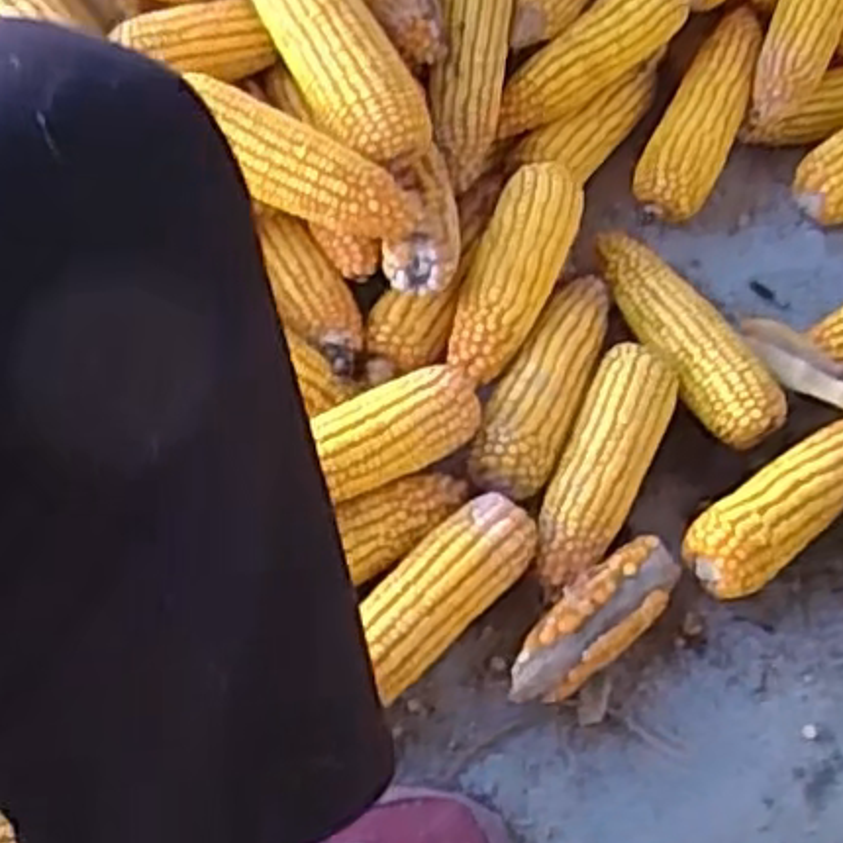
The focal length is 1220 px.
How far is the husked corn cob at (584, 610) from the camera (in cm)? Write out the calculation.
Edge pixels: (508, 696), (674, 556)
Actual span ≈ 12.6 cm
Span in the image = √((674 − 508)² + (696 − 556)²) = 217 px
Distance from the camera = focal length × actual span / span in the image = 1220 × 12.6 / 217 = 70.8 cm
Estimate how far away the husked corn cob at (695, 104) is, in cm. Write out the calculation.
Edge pixels: (754, 14), (655, 217)
Actual span ≈ 16.8 cm
Span in the image = √((754 − 655)² + (217 − 14)²) = 226 px
Distance from the camera = focal length × actual span / span in the image = 1220 × 16.8 / 226 = 90.7 cm
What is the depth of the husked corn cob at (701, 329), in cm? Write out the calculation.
Edge pixels: (602, 233), (763, 440)
Actual span ≈ 17.4 cm
Span in the image = √((763 − 602)² + (440 − 233)²) = 262 px
Distance from the camera = focal length × actual span / span in the image = 1220 × 17.4 / 262 = 81.0 cm
